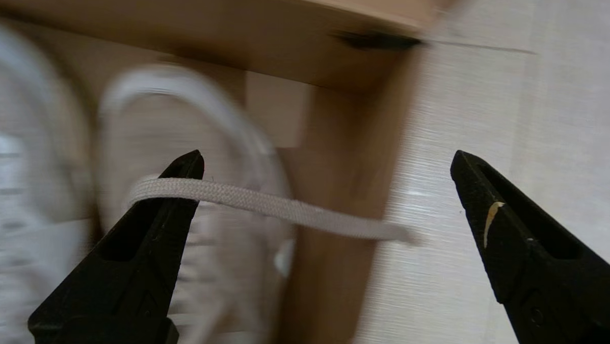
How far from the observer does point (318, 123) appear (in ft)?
0.795

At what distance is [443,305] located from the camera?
240 millimetres

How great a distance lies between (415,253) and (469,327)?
69 millimetres

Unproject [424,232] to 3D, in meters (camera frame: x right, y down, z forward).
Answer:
(0.086, 0.044, 0.237)

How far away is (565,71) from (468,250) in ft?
0.487

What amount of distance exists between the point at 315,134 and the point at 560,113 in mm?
177

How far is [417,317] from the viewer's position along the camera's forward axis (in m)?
0.241

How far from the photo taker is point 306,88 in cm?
24.1

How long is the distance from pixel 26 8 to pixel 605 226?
0.415m

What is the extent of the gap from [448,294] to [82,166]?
26.4 cm

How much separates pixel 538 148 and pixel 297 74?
0.180 m

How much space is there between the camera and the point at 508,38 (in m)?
0.240

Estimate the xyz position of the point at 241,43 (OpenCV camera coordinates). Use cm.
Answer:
(-3.6, -7.4, 18.8)

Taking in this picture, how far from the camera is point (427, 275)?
0.238 meters

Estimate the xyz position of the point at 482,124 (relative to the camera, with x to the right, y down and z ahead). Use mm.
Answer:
(128, -34, 236)

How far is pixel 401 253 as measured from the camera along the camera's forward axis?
23.8 centimetres

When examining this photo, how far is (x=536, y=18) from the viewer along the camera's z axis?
241 millimetres

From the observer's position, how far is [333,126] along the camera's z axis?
0.243 m
